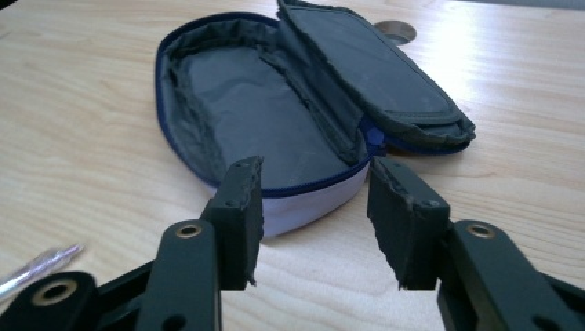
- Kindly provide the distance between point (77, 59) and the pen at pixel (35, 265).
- In the real scene, point (77, 59) and the pen at pixel (35, 265) are separated by 25.5 cm, point to point.
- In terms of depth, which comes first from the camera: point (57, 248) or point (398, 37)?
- Between point (57, 248) and point (398, 37), the one more in the foreground is point (57, 248).
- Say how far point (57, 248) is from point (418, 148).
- The distance separating point (57, 248) and point (418, 148) is roughly 25.7 cm.
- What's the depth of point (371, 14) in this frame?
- Along the camera's viewing axis, point (371, 14) is 35.0 cm out.
